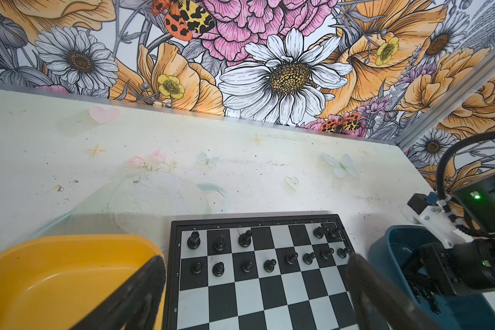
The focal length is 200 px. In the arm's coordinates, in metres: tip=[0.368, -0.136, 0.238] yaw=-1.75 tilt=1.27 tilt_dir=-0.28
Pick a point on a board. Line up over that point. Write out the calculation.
Board: at (257, 305)
Going straight down, the gripper lands at: (201, 329)
Gap right in the picture ≈ 0.070 m
Gap up in the picture ≈ 0.025 m
Picture right, in the arm's axes = (cos(yaw), sin(yaw)) = (cos(-1.75), sin(-1.75)) = (-0.178, -0.984)
Picture up, in the arm's axes = (-sin(yaw), cos(yaw)) = (0.984, -0.178)
Move = gap right × picture right + gap up × picture up = 0.070 × (-0.178, -0.984) + 0.025 × (0.984, -0.178) = (0.012, -0.073) m
Target = tip + move = (0.368, -0.136) + (0.012, -0.073) = (0.380, -0.209) m
Length of the move = √(0.012² + (-0.073)²) = 0.074 m
Lined up to begin with (within 0.02 m)? 0.074 ≥ 0.02, so no
